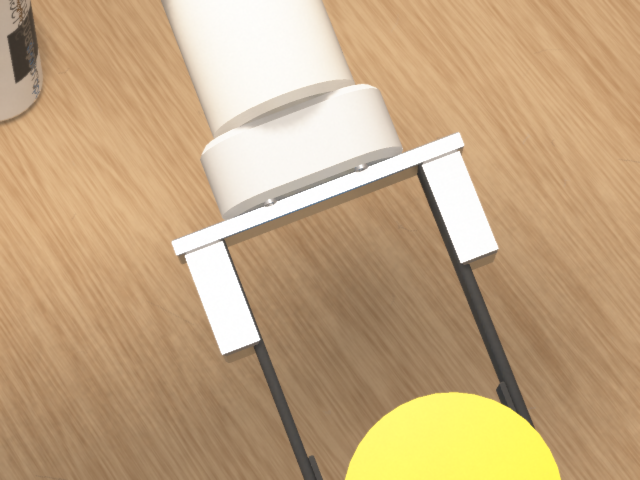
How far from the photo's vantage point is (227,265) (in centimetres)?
82.1

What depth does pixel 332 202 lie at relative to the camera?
0.836 metres

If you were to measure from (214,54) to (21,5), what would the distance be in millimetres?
363

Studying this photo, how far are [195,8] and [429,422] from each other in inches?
7.22

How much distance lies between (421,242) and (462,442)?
460mm

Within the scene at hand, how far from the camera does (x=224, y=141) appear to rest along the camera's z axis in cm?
82.2

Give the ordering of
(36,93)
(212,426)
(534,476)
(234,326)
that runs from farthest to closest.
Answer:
(36,93)
(212,426)
(234,326)
(534,476)

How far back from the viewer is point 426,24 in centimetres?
126.3

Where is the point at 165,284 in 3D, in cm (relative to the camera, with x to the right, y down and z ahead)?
(-7.7, 2.2, 117.4)

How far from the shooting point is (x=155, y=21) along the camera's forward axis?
126.4cm

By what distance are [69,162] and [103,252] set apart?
0.192 ft

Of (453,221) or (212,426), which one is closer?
(453,221)

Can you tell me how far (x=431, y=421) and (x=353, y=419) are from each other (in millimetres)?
401

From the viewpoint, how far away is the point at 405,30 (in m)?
1.260

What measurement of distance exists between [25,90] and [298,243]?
16.3cm

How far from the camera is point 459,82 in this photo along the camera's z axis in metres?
1.242

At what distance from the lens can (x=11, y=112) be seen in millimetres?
1220

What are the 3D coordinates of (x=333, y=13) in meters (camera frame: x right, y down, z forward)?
(0.007, -0.121, 1.267)

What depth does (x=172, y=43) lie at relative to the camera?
1.256 metres

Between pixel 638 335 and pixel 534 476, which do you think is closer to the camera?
pixel 534 476

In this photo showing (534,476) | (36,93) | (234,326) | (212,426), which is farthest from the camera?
(36,93)

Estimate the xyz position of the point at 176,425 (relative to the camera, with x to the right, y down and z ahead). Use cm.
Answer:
(-6.9, 8.9, 113.1)
